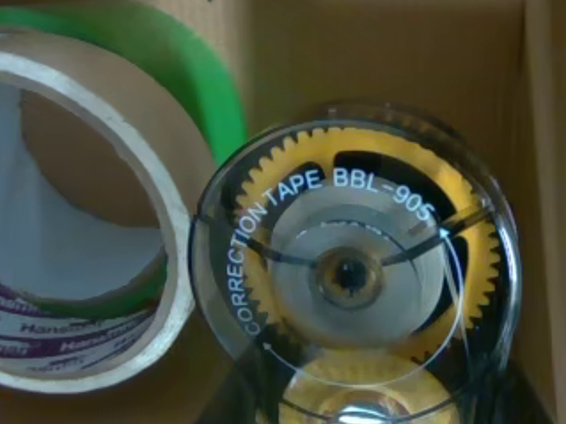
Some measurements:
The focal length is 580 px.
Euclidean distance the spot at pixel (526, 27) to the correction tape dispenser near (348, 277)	12.4 cm
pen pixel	not in this picture
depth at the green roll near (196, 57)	18.3 cm
